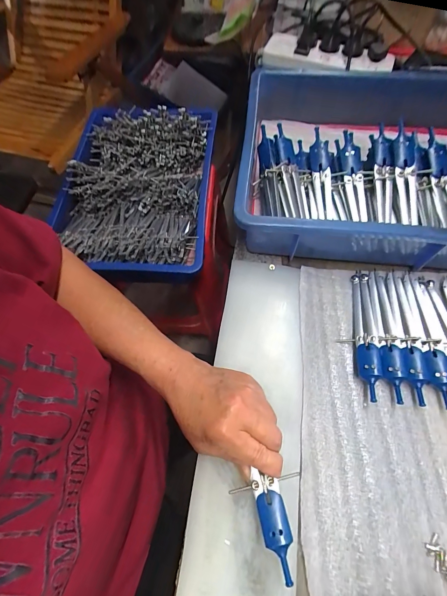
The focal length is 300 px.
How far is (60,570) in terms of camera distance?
0.17 metres

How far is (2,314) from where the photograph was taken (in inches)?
7.44

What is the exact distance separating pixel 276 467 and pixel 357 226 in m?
0.23

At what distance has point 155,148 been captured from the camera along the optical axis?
646mm

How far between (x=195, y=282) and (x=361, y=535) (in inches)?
23.18

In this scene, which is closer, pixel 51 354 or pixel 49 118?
pixel 51 354

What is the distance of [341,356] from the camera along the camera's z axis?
1.044 ft

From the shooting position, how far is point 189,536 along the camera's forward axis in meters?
0.25

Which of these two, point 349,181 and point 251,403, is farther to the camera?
point 349,181

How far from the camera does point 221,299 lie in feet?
2.53

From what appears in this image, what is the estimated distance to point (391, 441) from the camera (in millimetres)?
281

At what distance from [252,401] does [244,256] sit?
0.641 ft

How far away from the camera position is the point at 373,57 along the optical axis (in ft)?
1.75

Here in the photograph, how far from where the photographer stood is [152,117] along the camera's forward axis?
0.62 m

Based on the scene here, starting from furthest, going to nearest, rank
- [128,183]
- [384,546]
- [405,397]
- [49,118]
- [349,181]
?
[49,118]
[128,183]
[349,181]
[405,397]
[384,546]

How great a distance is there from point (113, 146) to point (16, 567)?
2.259 feet

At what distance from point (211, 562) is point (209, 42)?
3.546 feet

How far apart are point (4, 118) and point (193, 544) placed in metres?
1.53

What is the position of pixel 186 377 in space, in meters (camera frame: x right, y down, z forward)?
(-0.034, 0.073, 0.274)

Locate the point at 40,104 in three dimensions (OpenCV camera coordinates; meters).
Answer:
(-0.755, -0.798, 1.222)

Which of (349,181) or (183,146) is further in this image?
(183,146)

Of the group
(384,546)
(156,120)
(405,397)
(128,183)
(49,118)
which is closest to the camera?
(384,546)

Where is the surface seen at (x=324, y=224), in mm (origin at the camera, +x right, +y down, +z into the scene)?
(103, -75, 301)
